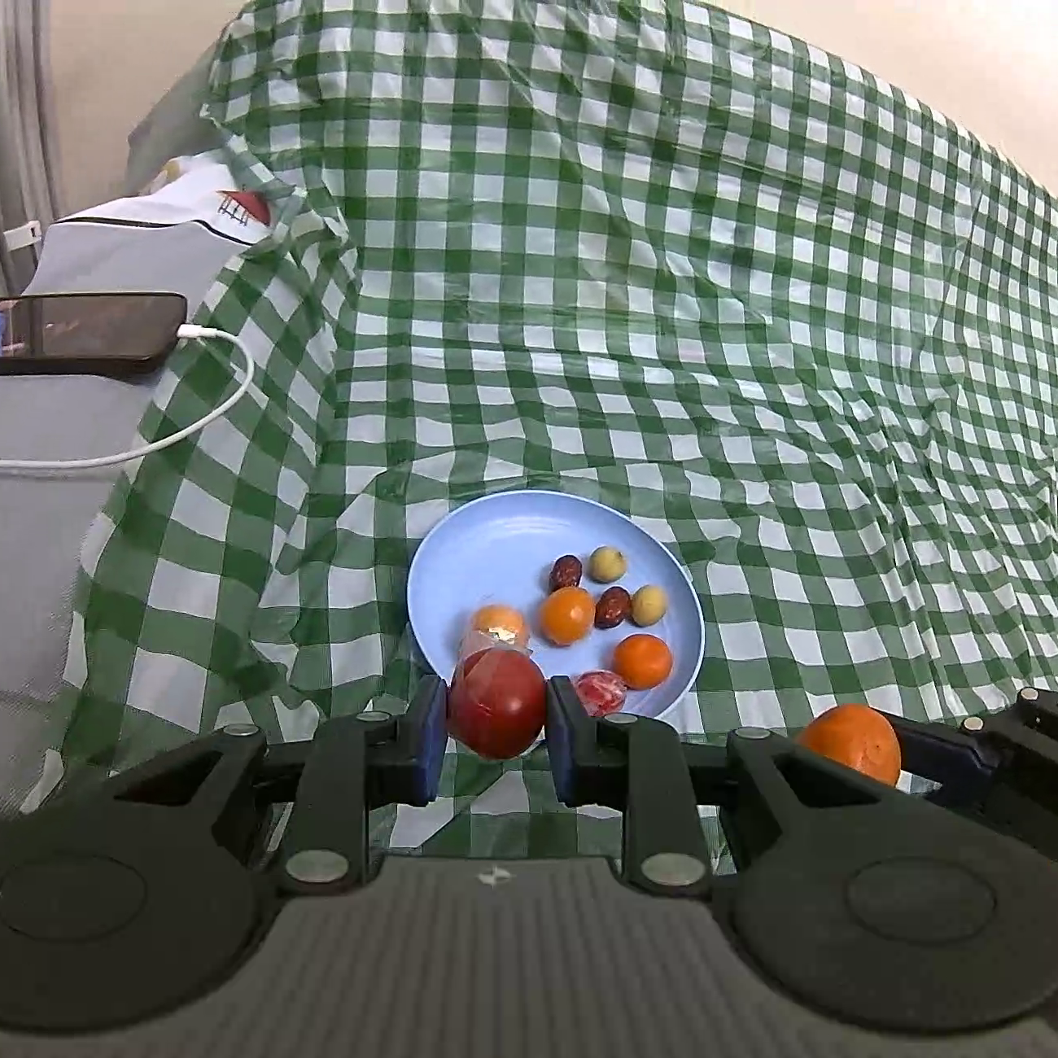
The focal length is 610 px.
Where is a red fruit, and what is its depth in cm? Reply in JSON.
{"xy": [496, 696], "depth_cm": 13.2}
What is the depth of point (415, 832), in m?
0.286
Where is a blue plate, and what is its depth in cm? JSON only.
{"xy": [491, 548], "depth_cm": 43.1}
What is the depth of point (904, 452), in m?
0.633
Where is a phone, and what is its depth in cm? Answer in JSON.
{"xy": [116, 336], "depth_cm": 27.8}
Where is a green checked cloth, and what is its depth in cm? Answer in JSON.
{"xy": [659, 262], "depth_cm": 64.4}
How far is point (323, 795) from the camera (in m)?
0.073
